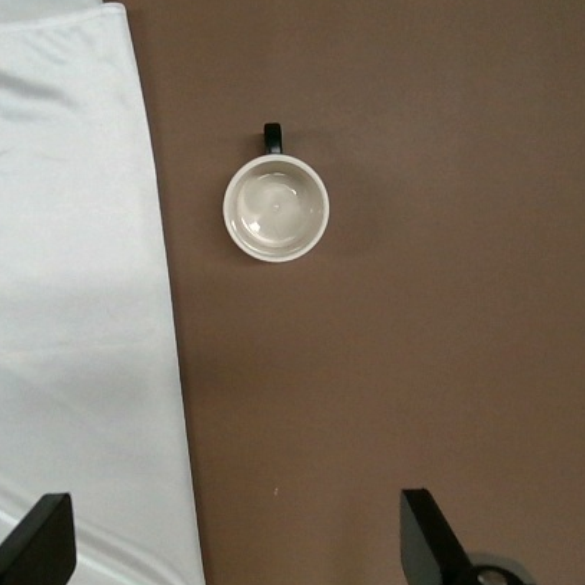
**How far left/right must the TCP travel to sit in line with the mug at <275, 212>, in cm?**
right by 1.5 cm

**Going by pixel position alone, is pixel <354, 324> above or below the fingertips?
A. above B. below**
A.

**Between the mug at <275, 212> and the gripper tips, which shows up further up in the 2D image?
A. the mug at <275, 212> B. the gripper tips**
A.

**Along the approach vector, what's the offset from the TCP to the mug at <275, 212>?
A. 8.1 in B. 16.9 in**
B.

